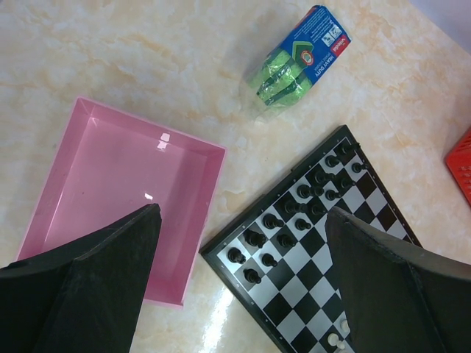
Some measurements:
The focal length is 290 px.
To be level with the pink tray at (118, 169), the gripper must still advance 5.2 in.
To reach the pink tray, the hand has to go left.
